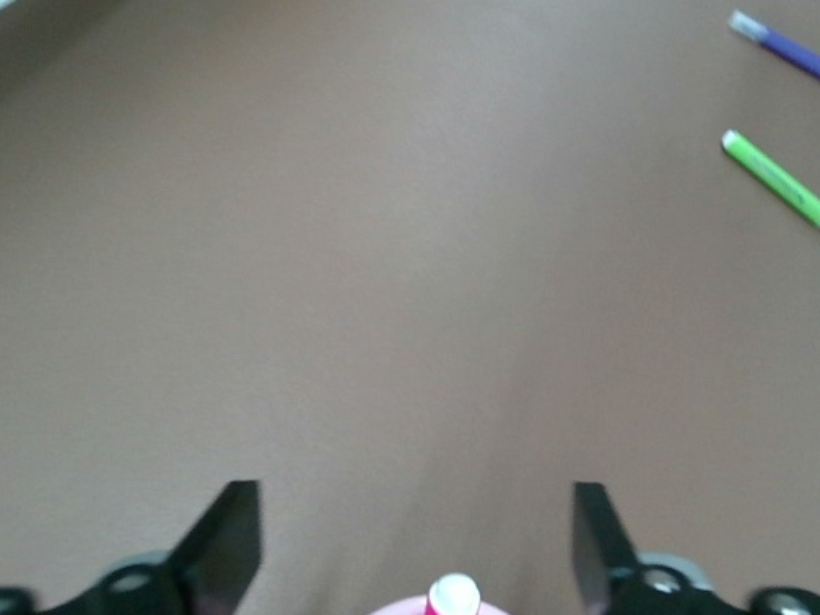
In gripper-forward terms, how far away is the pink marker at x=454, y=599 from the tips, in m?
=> Close to 0.015 metres.
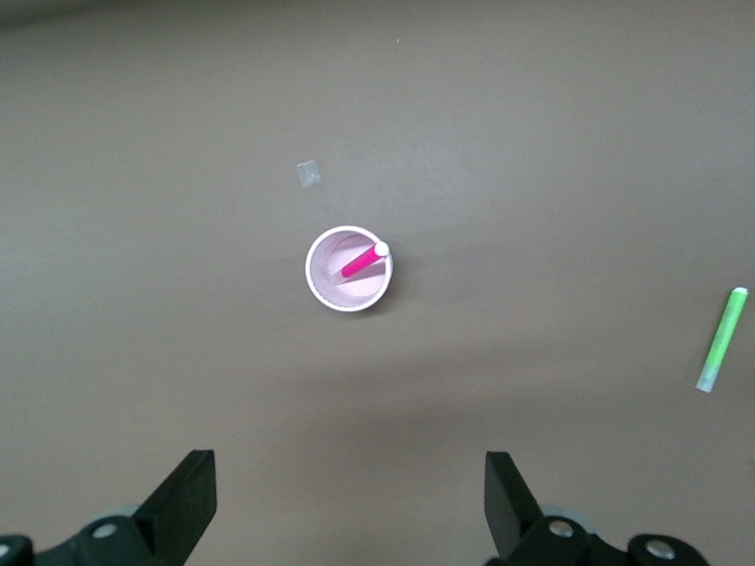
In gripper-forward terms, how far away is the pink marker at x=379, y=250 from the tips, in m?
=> Close to 0.308 metres.
